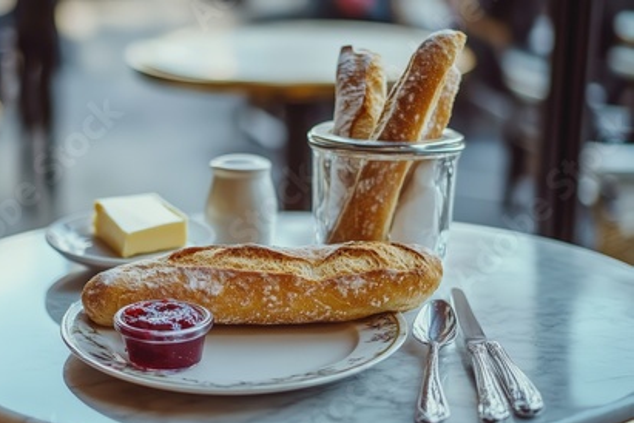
Q: Counting whichever dimension is longest, which is bigger, the second breadstick near (398, 128) or the white ceramic plate near (247, 355)?
A: white ceramic plate
Q: How wide does the hand have to open to take the crusty baguette crust near (273, 283)? In m, please. A rough figure will do. Just the number.
A: 0.05
Q: Checking: how far is the glass jar from my camera right now? In m, please. A rough figure will do. Just the number.
A: 1.19
Q: For this image, determine the depth of the second breadstick near (398, 128). In m, please. A rough figure will do. Just the number.
A: 1.18
Q: What's the physical length of the crusty baguette crust near (273, 283)? In m, please. A rough figure will do. Just the number.
A: 0.24
